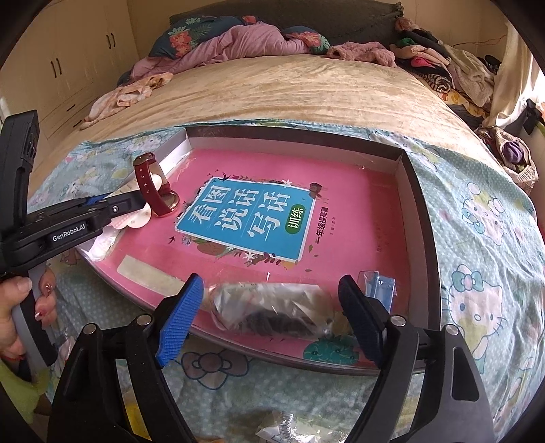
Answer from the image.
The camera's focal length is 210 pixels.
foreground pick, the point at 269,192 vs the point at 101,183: The point at 269,192
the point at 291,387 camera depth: 104 mm
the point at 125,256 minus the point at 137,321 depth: 106 mm
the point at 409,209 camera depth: 168 mm
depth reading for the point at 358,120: 325 mm
